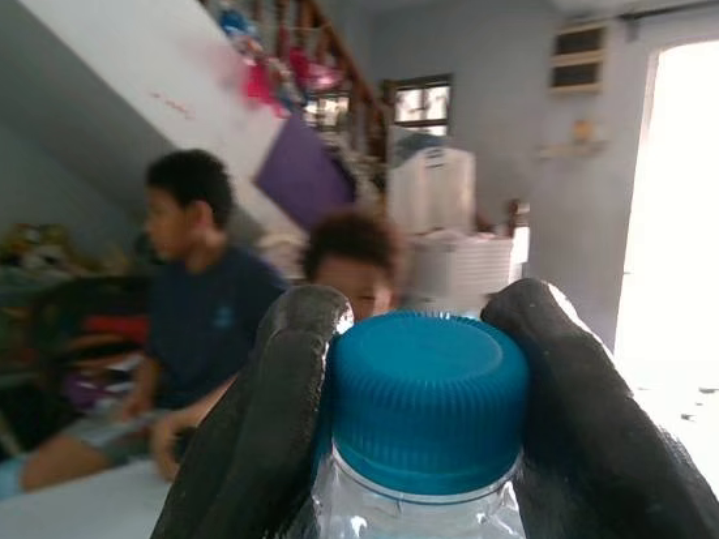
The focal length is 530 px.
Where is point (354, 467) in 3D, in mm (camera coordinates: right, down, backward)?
(-1, 28, -74)

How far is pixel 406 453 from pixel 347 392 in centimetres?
1.1

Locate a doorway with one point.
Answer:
[714, 234]

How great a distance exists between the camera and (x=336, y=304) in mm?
88

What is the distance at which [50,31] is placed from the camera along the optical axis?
115.2cm

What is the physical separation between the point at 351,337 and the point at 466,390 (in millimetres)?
20

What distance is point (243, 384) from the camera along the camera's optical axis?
0.228 ft

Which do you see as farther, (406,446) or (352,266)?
(352,266)

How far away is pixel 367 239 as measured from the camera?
87.6cm

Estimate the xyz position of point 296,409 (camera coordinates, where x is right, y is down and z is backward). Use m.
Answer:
(-0.007, 0.017, -0.062)

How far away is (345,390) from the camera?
0.235 feet

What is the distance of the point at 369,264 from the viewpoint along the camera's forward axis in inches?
34.49

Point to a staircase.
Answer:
[152, 77]

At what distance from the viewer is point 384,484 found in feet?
0.23

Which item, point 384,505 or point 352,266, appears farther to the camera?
point 352,266

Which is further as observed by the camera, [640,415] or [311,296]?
[311,296]

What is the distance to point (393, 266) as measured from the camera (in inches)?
35.27

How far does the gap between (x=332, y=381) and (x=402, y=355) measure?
1.1 cm

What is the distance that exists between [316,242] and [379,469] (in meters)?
0.84
